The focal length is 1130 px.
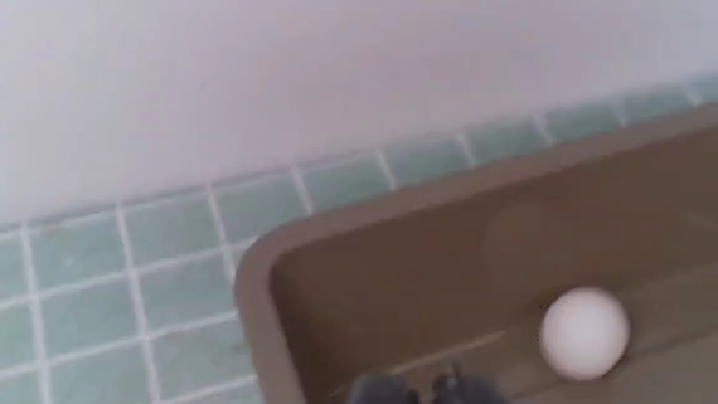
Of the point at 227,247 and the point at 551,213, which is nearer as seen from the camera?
the point at 551,213

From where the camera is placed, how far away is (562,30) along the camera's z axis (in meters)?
0.607

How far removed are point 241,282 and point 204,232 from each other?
0.159 meters

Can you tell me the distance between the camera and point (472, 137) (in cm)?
66.1

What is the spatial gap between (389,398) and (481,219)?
16.01 inches

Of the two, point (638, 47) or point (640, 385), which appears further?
point (638, 47)

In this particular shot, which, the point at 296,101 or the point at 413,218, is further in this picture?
the point at 296,101

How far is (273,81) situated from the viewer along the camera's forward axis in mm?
576

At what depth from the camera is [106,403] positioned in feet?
1.785

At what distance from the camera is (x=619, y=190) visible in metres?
0.534

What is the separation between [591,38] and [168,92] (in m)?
0.231

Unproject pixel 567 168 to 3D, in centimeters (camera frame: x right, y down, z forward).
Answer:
(9.5, -1.5, 51.2)

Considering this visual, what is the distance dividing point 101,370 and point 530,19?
281 mm

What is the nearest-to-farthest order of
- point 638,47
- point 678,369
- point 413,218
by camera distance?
point 413,218 → point 678,369 → point 638,47

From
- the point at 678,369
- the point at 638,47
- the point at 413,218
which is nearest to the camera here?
the point at 413,218

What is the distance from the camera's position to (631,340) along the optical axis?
1.880ft

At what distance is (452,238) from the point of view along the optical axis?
511 mm

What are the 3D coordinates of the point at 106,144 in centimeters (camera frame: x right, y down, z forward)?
(-12.6, -2.9, 57.5)

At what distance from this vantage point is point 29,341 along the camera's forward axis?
1.863 ft

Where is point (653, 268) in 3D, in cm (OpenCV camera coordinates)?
(15.1, 3.4, 57.8)

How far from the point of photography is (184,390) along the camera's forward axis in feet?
1.806

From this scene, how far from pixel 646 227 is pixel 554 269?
5.2 centimetres

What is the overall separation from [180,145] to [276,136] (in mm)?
51
